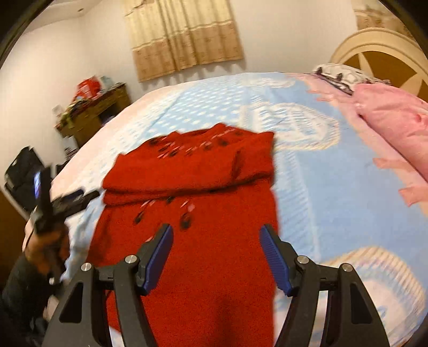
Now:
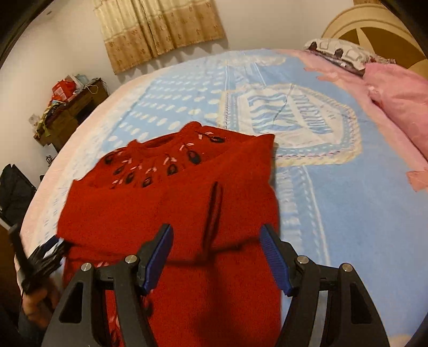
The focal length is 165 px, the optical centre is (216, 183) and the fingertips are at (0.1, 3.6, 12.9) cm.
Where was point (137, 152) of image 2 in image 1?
[179, 138]
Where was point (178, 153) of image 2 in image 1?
[211, 139]
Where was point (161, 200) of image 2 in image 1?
[199, 164]
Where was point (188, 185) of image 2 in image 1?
[218, 156]
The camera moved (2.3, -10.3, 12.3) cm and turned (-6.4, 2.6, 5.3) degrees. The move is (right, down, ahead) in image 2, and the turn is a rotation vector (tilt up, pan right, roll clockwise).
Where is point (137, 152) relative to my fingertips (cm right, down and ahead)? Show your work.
Match in image 1: (179, 138)
Lens distortion: small
Corrected for the turn = (179, 138) rotated by (6.4, -2.6, -5.3) degrees = (164, 121)
Shift in y = 121 − 152 = -31 px
Pixels from centre = 121 − 183 = -62 px
Depth = (focal length × move down − pixels from centre × move ahead) / shift = (165 × (-10.3) − (-62) × 12.3) / (-31) = (-1699.5 − (-762.6)) / (-31) = -936.9 / (-31) = 30.2 cm
Right of the camera ≈ -16.0 cm
Down from the camera ≈ -6.2 cm
Offset = (right, down, depth) − fingertips = (-16.0, -6.2, 30.2) − (0.1, 3.6, 12.9) = (-16.1, -9.8, 17.3) cm
Between the fingers? no
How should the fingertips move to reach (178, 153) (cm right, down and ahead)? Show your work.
Match in image 1: (211, 139)
Lens distortion: small
Corrected for the turn = (211, 139) rotated by (6.4, -2.6, -5.3) degrees = (198, 119)
Shift in y = 119 − 153 = -34 px
Pixels from centre = 119 − 183 = -64 px
Depth = (focal length × move down − pixels from centre × move ahead) / shift = (165 × (-10.3) − (-64) × 12.3) / (-34) = (-1699.5 − (-787.2)) / (-34) = -912.3 / (-34) = 26.8 cm
Right of the camera ≈ -6.4 cm
Down from the camera ≈ -5.1 cm
Offset = (right, down, depth) − fingertips = (-6.4, -5.1, 26.8) − (0.1, 3.6, 12.9) = (-6.5, -8.7, 13.9) cm
Between the fingers? no
